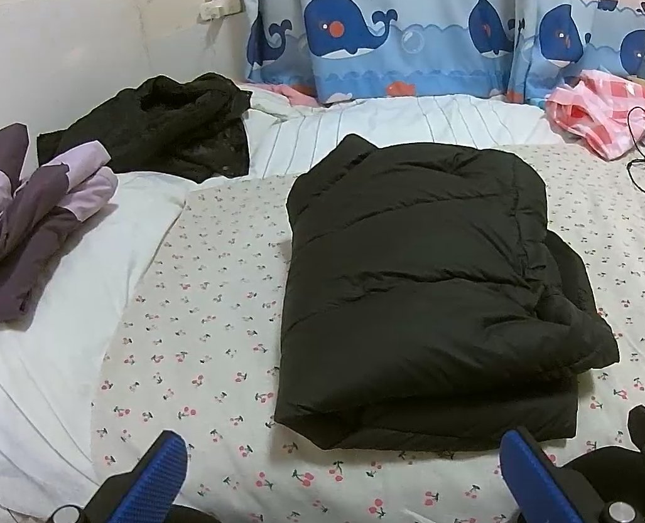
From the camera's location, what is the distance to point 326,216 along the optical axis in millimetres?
398

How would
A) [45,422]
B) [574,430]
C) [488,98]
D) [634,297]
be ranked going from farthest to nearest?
[488,98] → [634,297] → [45,422] → [574,430]

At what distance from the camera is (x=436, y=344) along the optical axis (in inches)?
9.37

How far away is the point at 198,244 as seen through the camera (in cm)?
62.8

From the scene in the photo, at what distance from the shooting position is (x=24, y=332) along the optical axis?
1.137ft

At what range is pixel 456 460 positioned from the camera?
0.275m

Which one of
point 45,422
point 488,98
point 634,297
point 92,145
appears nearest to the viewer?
point 45,422

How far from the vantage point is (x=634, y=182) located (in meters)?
0.686

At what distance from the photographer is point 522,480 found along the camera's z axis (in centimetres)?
8.0

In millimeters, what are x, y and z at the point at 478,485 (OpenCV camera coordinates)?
(128, 180, 261)

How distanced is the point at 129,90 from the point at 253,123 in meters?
0.352

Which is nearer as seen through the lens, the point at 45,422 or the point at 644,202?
the point at 45,422

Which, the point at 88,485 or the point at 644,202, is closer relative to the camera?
the point at 88,485

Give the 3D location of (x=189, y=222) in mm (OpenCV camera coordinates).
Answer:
(-249, -79, 702)

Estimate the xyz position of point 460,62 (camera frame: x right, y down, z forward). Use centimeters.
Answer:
(43.7, -68.4, 112.1)

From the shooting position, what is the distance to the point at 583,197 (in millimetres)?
621

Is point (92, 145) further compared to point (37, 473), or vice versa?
point (92, 145)

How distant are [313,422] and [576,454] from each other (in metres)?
0.238

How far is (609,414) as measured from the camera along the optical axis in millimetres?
270

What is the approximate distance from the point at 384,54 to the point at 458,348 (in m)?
1.148

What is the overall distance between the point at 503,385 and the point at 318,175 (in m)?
0.346

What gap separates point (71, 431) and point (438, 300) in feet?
1.240

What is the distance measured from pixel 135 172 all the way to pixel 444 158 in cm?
64.8
